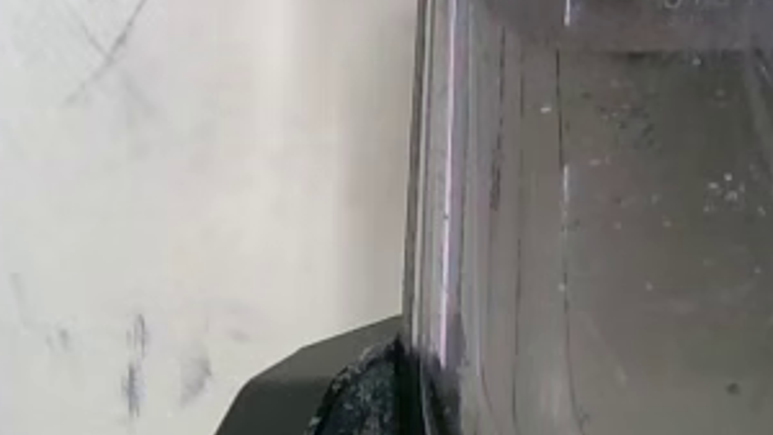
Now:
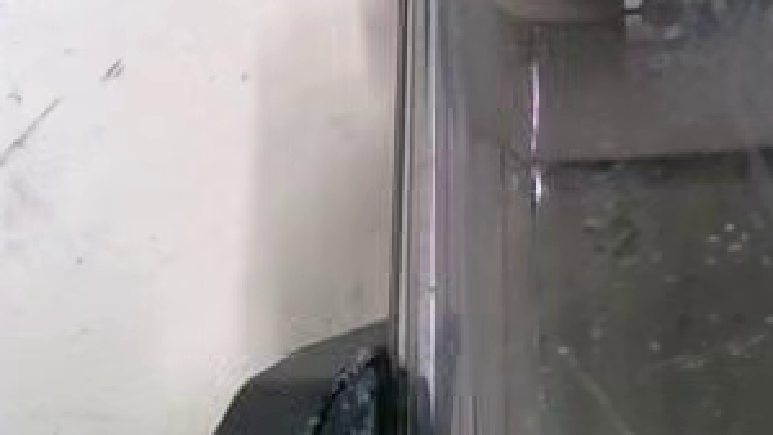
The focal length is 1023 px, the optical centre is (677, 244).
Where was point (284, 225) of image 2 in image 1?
[373, 128]
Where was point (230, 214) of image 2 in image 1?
[323, 117]
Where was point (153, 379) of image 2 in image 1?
[279, 275]
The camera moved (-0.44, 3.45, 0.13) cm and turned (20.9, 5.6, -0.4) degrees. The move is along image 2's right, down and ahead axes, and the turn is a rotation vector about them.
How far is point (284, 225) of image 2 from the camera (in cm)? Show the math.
Same point in image 1: (373, 128)
Lens distortion: small
Without the rotation = (373, 128) rotated by (-20.9, -5.6, 0.4) degrees = (249, 507)
Shift in y = 507 - 225 = 282 px
Pixels from centre = 507 - 244 = 263 px
Depth = (focal length × move down - pixels from centre × move ahead) / shift = (1023 × 3.45 - 263 × 0.13) / 282 = (3529.35 - 34.19) / 282 = 3495.16 / 282 = 12.4 cm
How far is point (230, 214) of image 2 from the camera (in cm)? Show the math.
Same point in image 1: (323, 117)
Lens distortion: small
Without the rotation = (323, 117) rotated by (-20.9, -5.6, 0.4) degrees = (196, 495)
Shift in y = 495 - 214 = 281 px
Pixels from centre = 495 - 244 = 251 px
Depth = (focal length × move down - pixels from centre × move ahead) / shift = (1023 × 3.45 - 251 × 0.13) / 281 = (3529.35 - 32.63) / 281 = 3496.72 / 281 = 12.4 cm
